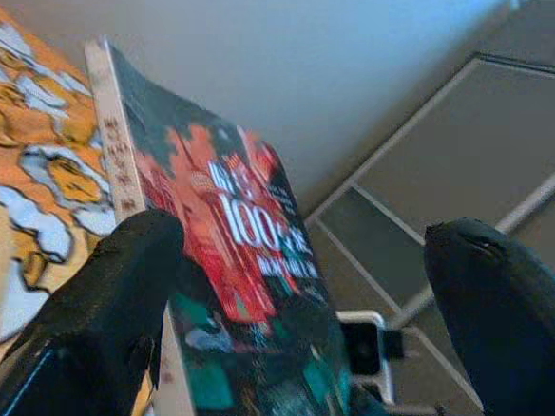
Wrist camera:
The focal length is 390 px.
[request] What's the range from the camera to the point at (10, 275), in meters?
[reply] 0.377m.
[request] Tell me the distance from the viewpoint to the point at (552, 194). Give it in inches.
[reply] 48.7in.
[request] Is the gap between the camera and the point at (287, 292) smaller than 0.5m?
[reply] Yep.
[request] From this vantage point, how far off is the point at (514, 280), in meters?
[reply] 0.071m.
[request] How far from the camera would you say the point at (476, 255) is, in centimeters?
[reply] 8.1cm.
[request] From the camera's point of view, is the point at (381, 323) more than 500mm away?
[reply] Nope.
